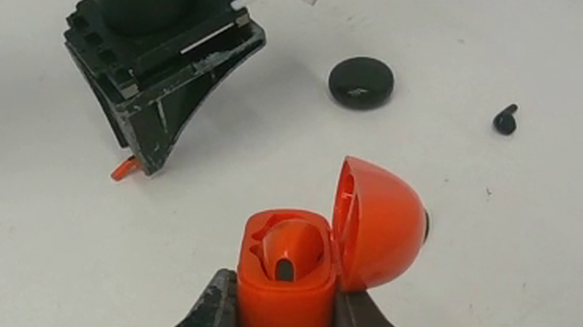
The width across the lid located at (378, 223) works out to 2 cm.
Seen from the camera, the lid located at (378, 223) lies at a depth of 12 cm.
